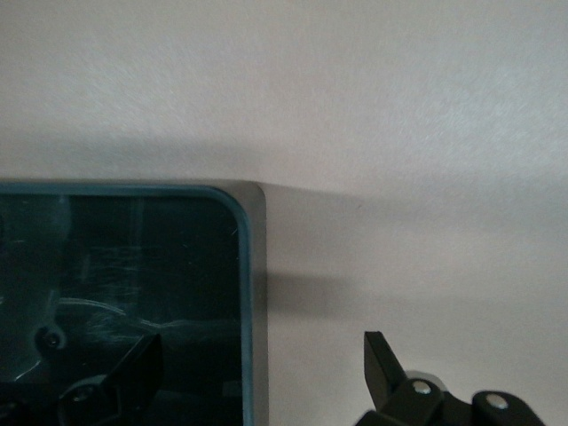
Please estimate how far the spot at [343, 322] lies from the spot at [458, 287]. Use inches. Around 2.9 in.
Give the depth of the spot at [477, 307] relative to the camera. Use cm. Around 21.2 cm.
